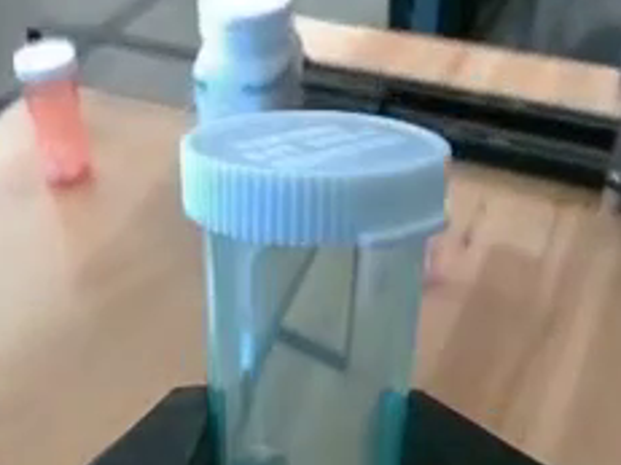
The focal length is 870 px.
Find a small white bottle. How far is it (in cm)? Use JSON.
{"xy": [248, 60], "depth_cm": 35.4}
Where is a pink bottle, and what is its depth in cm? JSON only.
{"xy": [47, 60], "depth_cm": 37.6}
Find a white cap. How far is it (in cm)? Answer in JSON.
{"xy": [297, 178], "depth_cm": 8.2}
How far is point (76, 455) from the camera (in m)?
0.286
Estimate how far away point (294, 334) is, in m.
0.089
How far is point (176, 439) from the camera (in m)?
0.088
